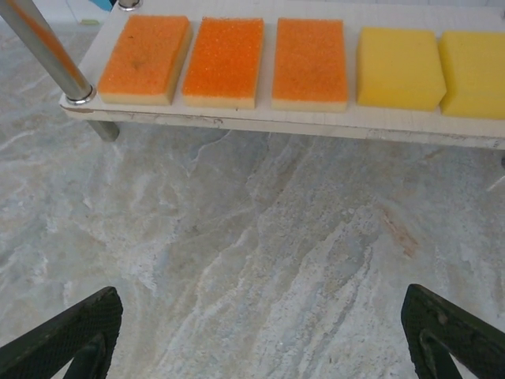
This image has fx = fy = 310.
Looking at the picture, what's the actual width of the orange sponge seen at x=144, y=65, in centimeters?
Approx. 7.4 cm.
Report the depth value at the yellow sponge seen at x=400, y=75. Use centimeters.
Approx. 27.4 cm.
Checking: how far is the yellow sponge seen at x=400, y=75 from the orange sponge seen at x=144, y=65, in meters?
Approx. 0.241 m.
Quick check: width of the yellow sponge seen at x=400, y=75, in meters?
Approx. 0.073 m.
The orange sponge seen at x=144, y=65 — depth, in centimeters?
Approx. 30.1 cm.
